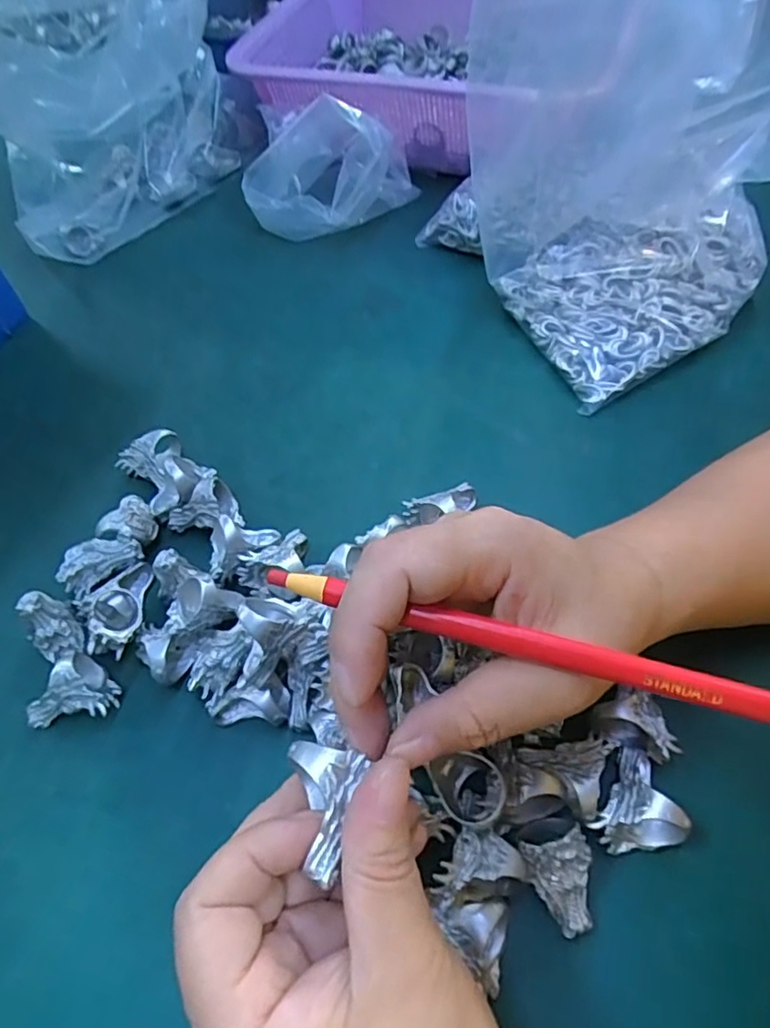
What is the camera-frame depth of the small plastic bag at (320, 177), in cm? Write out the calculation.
Opposite edges: (248, 206), (392, 134)
Actual span parallel to the image plane ≈ 12.3 cm
Span in pixels = √((392 − 248)² + (206 − 134)²) = 161 px
Focal length ≈ 610 px
Depth = focal length × actual span ÷ span in pixels = 610 × 12.3 ÷ 161 = 46.6 cm
